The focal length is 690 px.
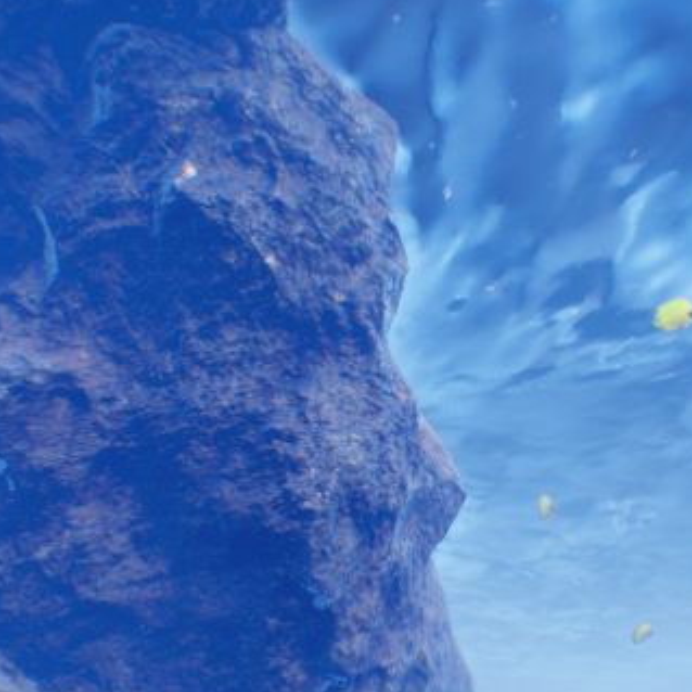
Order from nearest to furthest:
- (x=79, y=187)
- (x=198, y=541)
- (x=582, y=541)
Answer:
(x=198, y=541) < (x=79, y=187) < (x=582, y=541)

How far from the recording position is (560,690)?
41.3 m

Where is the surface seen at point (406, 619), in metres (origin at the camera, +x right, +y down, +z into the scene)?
(0.80, 3.52, 8.50)

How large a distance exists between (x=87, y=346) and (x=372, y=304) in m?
3.13

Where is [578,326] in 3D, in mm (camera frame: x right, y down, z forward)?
(4596, -349, 13238)

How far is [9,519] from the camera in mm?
7608

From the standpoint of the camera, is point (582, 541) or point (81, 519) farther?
point (582, 541)

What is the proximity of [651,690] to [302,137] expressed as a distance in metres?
48.2

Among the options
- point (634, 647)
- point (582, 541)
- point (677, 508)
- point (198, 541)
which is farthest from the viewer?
point (634, 647)

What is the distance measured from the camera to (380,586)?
26.2 feet

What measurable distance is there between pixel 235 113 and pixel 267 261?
1.69 metres

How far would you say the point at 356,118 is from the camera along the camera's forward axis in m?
8.83

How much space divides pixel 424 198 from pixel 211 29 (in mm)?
4171

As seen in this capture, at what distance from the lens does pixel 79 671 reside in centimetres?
781

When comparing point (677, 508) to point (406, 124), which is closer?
point (406, 124)

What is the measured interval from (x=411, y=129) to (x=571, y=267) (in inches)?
150

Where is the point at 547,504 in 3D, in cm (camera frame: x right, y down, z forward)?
(412, 323, 1334)

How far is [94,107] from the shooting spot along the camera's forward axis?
8.40 metres

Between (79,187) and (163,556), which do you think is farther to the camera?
(79,187)

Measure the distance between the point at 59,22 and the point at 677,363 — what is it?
11.8 m

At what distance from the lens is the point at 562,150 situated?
10179 millimetres

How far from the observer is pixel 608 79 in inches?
362

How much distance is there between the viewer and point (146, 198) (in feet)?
26.5
